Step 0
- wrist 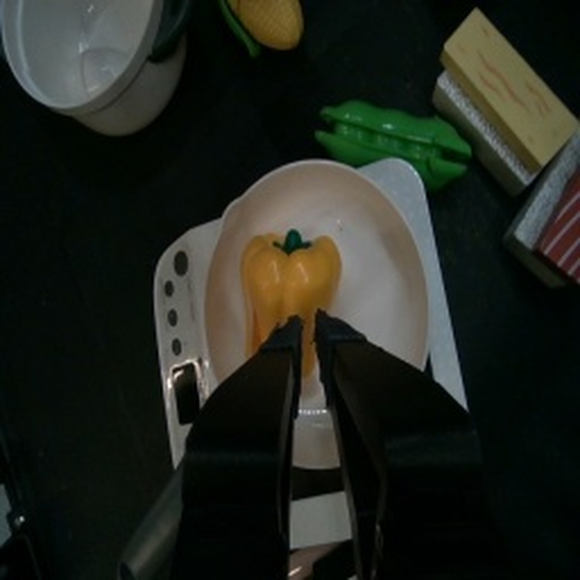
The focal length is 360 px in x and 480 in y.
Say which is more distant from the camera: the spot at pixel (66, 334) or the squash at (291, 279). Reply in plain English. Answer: The spot at pixel (66, 334) is further away.
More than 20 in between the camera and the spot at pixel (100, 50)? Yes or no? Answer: no
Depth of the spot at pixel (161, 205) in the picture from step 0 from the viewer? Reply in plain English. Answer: 10.4 in, roughly.
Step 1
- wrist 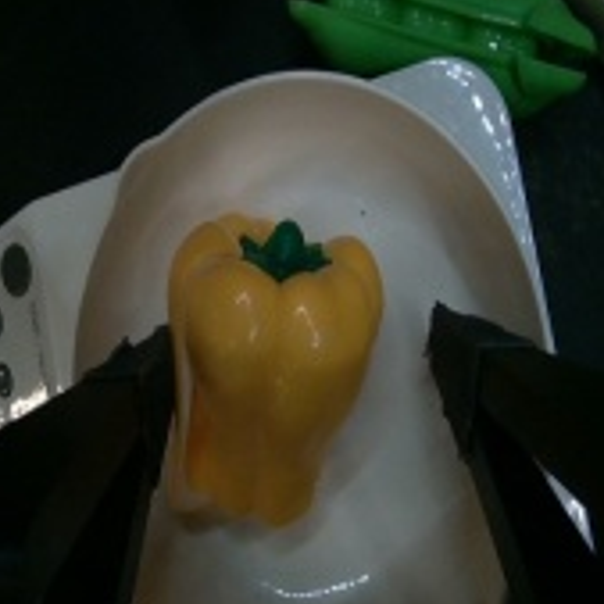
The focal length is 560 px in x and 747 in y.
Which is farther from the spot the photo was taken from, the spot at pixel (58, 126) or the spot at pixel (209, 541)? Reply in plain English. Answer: The more distant is the spot at pixel (58, 126).
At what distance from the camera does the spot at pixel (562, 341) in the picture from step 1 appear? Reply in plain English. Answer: 7.3 in.
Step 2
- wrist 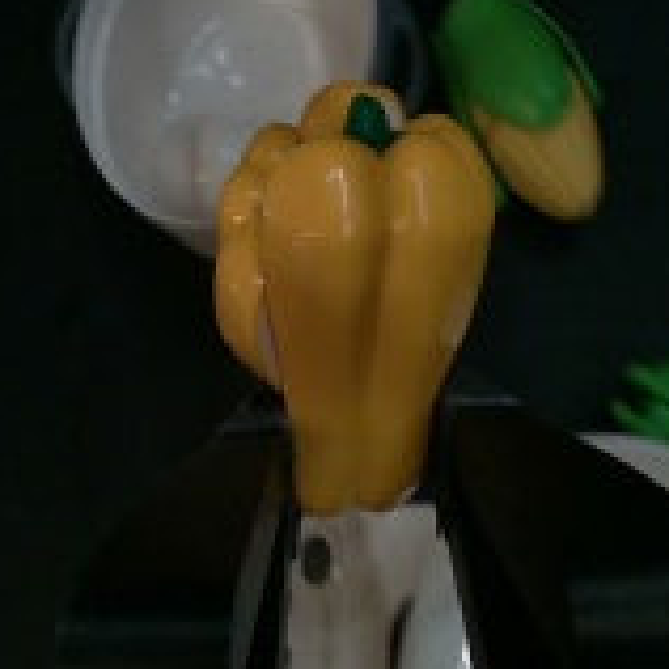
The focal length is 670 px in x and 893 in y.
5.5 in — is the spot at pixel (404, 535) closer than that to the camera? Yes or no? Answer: no
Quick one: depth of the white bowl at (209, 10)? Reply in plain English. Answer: Looks like 11.0 in.
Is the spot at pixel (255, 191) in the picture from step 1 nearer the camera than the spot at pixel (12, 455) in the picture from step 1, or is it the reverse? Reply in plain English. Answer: Looks like the spot at pixel (12, 455) in the picture from step 1.
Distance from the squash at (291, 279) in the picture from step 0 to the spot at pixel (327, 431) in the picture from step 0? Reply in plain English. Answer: ~2.6 in
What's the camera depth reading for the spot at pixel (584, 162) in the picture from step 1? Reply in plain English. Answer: About 7.3 in.
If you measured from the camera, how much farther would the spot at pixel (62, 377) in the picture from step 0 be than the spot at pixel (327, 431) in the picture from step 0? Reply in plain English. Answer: Around 3.0 in deeper.
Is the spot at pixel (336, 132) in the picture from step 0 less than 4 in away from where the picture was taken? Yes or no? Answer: no
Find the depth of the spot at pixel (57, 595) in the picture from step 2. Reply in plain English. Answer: It's about 10.5 in away.
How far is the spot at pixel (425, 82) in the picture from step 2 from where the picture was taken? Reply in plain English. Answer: Maybe 10.8 in.
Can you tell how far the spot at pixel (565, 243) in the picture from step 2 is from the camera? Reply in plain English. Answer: The camera is 10.3 in from the spot at pixel (565, 243) in the picture from step 2.
